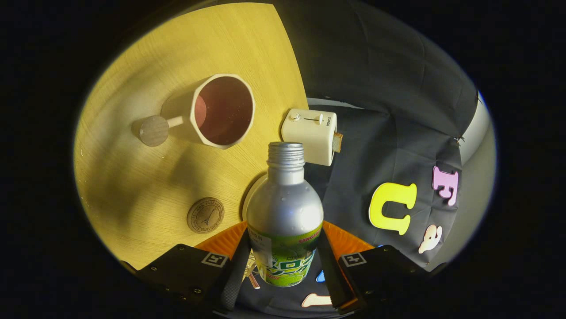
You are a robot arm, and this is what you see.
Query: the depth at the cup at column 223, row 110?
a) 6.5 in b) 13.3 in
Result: a) 6.5 in
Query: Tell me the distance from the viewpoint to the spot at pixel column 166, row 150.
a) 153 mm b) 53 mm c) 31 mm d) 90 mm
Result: a) 153 mm
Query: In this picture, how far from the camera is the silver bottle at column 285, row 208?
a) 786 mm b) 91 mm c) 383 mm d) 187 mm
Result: b) 91 mm
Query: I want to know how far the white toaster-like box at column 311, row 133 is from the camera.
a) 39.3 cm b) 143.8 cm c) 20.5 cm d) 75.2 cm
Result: a) 39.3 cm
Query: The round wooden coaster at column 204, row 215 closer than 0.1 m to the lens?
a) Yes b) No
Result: b) No
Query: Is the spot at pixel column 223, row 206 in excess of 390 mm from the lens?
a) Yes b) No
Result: b) No
